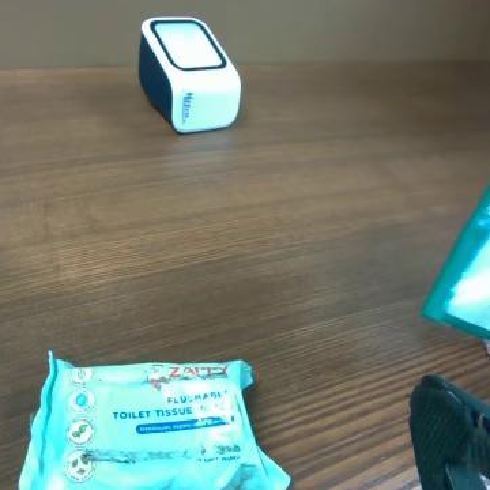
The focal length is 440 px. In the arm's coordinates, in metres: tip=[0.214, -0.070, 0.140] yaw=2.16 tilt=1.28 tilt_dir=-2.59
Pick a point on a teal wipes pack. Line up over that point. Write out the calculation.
Teal wipes pack: at (143, 423)
Going straight down, the gripper lands: below the picture
Offset right in the picture ~ -0.002 m
Offset up in the picture ~ 0.054 m
Picture right, in the arm's axes = (cos(yaw), sin(yaw)) = (cos(2.16), sin(2.16)) = (-0.556, 0.831)
Picture up, in the arm's axes = (-sin(yaw), cos(yaw)) = (-0.831, -0.556)
Move = offset right * picture right + offset up * picture up = -0.002 * (-0.556, 0.831) + 0.054 * (-0.831, -0.556) = (-0.044, -0.032) m
Goal = tip + move = (0.214, -0.070) + (-0.044, -0.032) = (0.170, -0.102) m
Length of the move = sqrt((-0.044)**2 + (-0.032)**2) = 0.054 m
Already lined up (within 0.02 m)? 0.054 >= 0.02, so no
